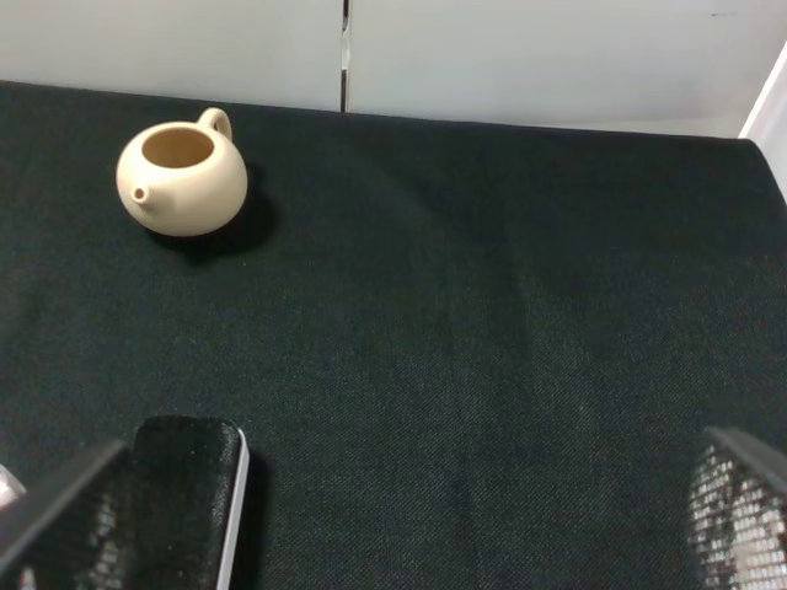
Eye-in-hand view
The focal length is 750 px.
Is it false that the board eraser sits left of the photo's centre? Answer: no
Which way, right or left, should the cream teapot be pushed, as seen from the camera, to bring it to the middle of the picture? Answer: right
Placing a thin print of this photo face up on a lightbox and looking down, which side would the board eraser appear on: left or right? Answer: left
